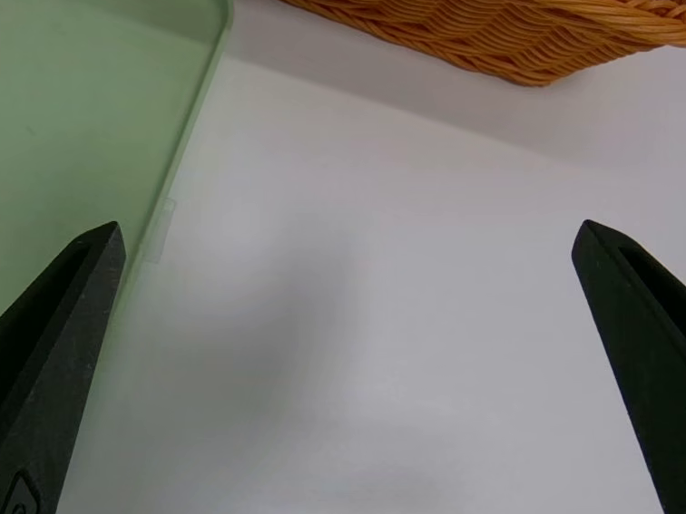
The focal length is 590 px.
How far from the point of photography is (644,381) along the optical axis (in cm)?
9.5

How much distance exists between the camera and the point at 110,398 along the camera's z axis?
21.9 cm

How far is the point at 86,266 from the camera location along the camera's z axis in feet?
0.32

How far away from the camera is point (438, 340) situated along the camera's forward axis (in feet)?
0.87

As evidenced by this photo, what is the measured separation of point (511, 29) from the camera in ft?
0.93

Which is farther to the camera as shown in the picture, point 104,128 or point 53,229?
point 104,128

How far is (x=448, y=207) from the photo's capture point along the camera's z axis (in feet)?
0.96

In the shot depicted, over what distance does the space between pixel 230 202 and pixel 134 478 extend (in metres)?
0.12

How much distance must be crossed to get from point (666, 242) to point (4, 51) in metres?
0.34

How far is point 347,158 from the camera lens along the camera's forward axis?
28.8cm

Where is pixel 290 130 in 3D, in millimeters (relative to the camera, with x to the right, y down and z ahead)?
(-26, -61, 285)

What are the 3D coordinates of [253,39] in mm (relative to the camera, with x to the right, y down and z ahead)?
(-46, -111, 299)

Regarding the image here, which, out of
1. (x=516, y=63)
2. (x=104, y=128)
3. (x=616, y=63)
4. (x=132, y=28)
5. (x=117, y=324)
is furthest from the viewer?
(x=616, y=63)

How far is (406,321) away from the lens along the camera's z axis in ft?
0.87

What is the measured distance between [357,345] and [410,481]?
5.9 centimetres

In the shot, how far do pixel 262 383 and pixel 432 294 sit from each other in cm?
8.8

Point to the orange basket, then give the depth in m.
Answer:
(491, 18), 0.279 m

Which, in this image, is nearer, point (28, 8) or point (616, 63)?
point (28, 8)
